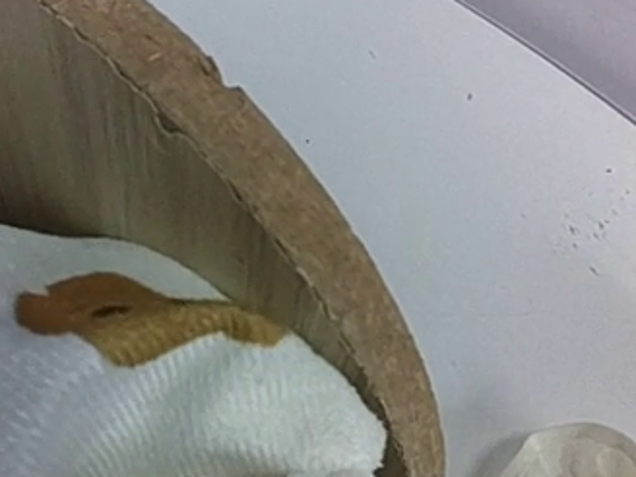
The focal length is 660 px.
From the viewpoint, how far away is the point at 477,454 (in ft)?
1.055

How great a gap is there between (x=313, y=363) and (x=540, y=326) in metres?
0.318

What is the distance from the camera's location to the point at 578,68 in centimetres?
56.8

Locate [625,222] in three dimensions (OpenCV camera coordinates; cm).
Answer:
(22.1, -1.4, 44.1)

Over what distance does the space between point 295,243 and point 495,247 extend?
341 mm

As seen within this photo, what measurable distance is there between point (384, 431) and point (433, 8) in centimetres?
54.7

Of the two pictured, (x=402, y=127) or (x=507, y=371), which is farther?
(x=402, y=127)

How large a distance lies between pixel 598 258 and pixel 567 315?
0.188 ft

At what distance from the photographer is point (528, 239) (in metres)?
0.417

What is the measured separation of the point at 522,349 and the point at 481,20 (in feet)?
1.108

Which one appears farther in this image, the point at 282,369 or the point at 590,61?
the point at 590,61

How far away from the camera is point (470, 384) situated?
346 millimetres

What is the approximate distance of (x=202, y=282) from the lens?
0.327 ft

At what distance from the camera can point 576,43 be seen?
0.557m

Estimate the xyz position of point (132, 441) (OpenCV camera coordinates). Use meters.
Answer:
(-0.024, 0.027, 0.081)

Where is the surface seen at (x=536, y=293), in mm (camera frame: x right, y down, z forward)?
(134, 32, 390)

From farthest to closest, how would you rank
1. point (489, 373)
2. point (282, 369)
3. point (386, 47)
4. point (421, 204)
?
point (386, 47) → point (421, 204) → point (489, 373) → point (282, 369)

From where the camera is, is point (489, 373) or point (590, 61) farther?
point (590, 61)

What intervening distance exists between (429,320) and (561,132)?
8.60 inches

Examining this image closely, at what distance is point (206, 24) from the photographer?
1.695 ft

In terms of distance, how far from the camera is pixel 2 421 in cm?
8.0

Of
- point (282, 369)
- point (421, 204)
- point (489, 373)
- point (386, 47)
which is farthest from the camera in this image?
point (386, 47)

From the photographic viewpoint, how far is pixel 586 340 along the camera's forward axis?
37.5 cm
